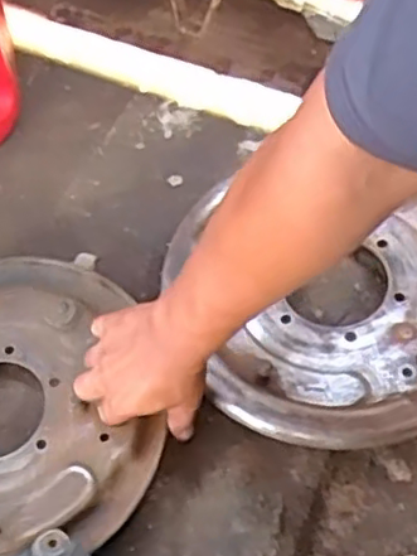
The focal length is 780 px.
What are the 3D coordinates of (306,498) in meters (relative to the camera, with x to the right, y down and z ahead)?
(0.081, 0.182, 0.642)

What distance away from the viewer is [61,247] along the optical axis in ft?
2.507

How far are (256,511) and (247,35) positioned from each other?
0.503 m

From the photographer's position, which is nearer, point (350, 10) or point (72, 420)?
point (72, 420)

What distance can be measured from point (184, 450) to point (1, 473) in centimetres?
15.5

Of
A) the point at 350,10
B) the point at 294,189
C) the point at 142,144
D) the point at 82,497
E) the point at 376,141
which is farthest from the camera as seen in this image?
the point at 142,144

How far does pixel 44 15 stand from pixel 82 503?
24.03 inches

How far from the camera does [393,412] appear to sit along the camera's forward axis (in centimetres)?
62.1

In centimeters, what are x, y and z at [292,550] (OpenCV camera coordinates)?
(6.8, 21.8, 61.9)

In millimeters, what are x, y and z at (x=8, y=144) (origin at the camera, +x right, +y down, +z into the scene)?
(-219, -146, 845)

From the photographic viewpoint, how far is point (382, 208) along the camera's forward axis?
41.8 centimetres

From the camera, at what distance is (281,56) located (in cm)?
86.6

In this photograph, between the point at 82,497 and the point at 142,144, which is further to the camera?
the point at 142,144

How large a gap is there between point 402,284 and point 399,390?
3.77 inches

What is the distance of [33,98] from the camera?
87.3 cm

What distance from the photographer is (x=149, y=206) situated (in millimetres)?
796

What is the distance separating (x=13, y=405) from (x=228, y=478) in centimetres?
20.6

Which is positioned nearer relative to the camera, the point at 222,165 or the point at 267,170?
the point at 267,170

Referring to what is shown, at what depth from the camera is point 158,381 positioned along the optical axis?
0.563m

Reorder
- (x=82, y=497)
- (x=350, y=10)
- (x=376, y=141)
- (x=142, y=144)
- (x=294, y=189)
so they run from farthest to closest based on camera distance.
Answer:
(x=142, y=144), (x=350, y=10), (x=82, y=497), (x=294, y=189), (x=376, y=141)

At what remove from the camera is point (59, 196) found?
807mm

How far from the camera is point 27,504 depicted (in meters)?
0.610

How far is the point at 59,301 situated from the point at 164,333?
18.9cm
